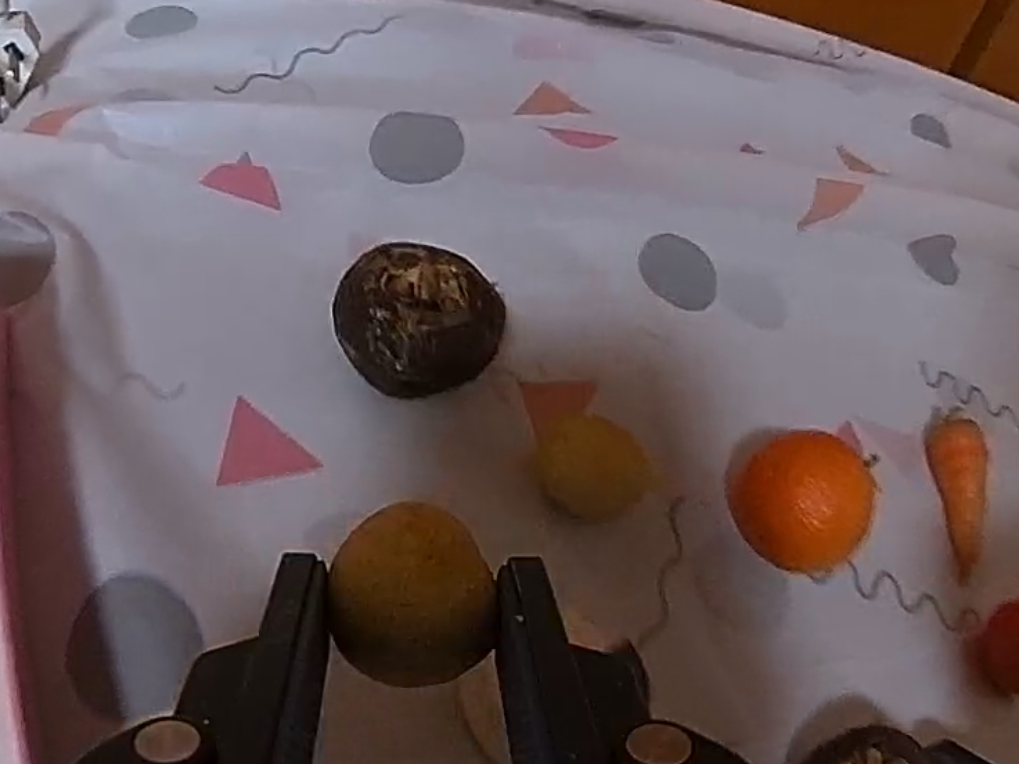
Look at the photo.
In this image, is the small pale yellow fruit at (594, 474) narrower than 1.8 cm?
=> nope
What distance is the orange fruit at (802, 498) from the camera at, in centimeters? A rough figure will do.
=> That's 19 cm.
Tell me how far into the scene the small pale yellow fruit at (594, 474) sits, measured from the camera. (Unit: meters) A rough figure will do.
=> Somewhere near 0.20 m.
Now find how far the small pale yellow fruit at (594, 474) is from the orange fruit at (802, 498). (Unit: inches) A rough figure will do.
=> My estimate is 2 in.
